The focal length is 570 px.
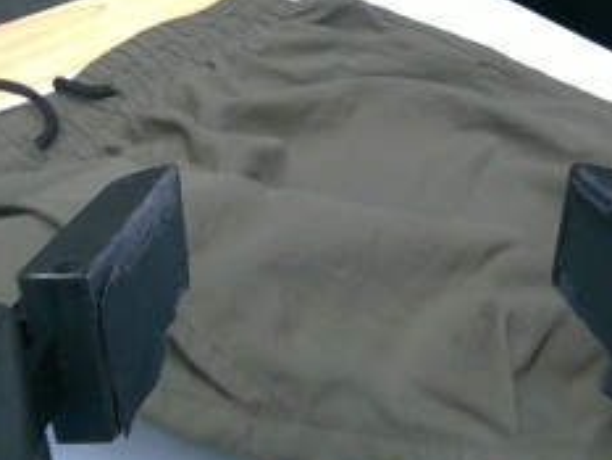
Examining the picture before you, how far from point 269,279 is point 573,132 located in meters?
0.222

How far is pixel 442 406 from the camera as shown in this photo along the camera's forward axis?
0.697 feet

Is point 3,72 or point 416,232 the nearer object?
point 416,232

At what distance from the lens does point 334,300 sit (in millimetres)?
238

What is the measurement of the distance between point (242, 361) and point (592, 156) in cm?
24.0

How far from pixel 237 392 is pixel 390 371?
0.192 ft

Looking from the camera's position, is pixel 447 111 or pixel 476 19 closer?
pixel 447 111

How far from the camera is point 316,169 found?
1.015ft

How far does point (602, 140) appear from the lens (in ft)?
1.113

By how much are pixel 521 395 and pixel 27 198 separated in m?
0.225

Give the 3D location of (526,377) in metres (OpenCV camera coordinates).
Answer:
(0.090, 0.060, 0.227)

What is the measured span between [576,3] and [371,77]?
0.909 feet

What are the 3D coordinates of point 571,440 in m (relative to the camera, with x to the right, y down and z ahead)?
(0.099, 0.079, 0.209)

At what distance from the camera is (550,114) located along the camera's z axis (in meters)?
0.352

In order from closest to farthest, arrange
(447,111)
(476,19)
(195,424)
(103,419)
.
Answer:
(103,419) < (195,424) < (447,111) < (476,19)

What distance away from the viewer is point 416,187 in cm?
30.3

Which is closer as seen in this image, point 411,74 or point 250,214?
point 250,214

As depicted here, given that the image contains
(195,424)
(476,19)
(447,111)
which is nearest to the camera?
(195,424)

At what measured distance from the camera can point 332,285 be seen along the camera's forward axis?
0.792ft

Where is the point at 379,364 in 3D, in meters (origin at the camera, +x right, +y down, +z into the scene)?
(0.029, 0.052, 0.222)

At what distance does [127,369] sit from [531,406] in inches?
7.25

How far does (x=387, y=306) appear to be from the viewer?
0.788 ft

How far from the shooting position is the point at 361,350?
22.6cm
